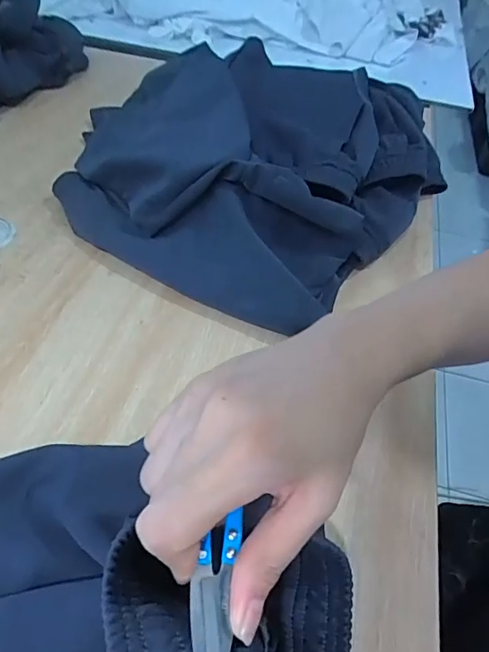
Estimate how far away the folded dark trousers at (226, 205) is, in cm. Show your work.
Endpoints: (89, 111), (380, 255)
True span: about 39.4 cm
Span in pixels = sqrt((380 - 89)^2 + (255 - 111)^2) = 325 px
Focal length: about 480 px
Depth = focal length * true span / span in pixels = 480 * 39.4 / 325 = 58.2 cm
